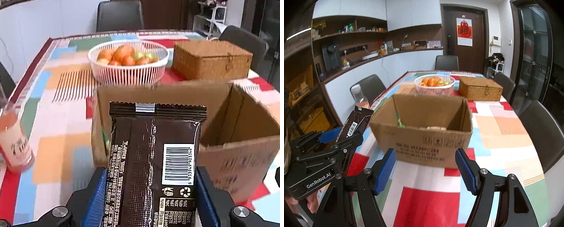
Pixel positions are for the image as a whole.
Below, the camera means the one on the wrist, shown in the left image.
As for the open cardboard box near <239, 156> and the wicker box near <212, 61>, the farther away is the wicker box.
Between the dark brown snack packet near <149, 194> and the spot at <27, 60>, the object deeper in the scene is the spot at <27, 60>.
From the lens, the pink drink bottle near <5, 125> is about 30 centimeters away.
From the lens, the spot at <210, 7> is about 195 centimeters away.
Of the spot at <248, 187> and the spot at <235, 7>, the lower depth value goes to the spot at <248, 187>.
